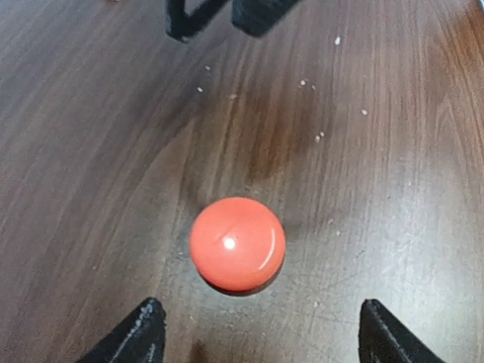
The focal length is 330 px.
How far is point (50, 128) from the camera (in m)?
0.21
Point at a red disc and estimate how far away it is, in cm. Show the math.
Pixel: (237, 236)
Edges: (191, 244), (284, 244)
Size in the image = 284 - 191 = 93 px
Physical size ≈ 4.7 cm
Distance from the camera = focal length × physical size / size in the image = 330 × 4.7 / 93 = 16.7 cm
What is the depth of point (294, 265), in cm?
17.3
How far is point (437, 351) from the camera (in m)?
0.14
